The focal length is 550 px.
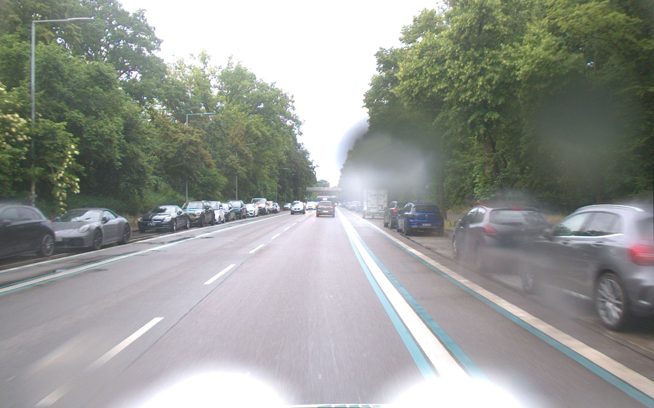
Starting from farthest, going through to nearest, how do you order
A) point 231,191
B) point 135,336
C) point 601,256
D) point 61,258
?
1. point 231,191
2. point 61,258
3. point 601,256
4. point 135,336

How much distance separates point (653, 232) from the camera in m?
6.38

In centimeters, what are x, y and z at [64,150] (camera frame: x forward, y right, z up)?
(2134, -1039, 187)

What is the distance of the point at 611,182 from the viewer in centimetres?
2570

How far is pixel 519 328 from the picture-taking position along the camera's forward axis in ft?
21.7

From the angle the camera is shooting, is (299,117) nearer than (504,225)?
No

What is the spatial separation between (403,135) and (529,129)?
43.5ft

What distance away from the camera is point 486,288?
9596mm

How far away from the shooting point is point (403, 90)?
24.8m

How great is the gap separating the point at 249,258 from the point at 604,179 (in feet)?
70.3

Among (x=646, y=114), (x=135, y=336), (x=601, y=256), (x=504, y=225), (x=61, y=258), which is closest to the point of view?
(x=135, y=336)

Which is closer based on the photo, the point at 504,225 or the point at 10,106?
the point at 504,225

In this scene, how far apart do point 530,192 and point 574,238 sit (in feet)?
90.6

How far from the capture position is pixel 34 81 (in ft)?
70.2

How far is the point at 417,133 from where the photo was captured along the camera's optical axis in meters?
42.5

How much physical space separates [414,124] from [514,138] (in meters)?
9.29

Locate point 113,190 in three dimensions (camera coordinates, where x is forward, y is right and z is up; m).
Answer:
(32.27, -12.82, 0.58)

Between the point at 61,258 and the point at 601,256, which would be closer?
the point at 601,256

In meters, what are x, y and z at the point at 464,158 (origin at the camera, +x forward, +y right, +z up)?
(50.67, 12.20, 3.73)

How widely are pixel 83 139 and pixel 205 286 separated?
17.3 m

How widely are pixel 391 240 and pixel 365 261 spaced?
23.3 feet

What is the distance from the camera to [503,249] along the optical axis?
1186cm

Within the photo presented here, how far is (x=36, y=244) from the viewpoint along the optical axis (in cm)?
1490
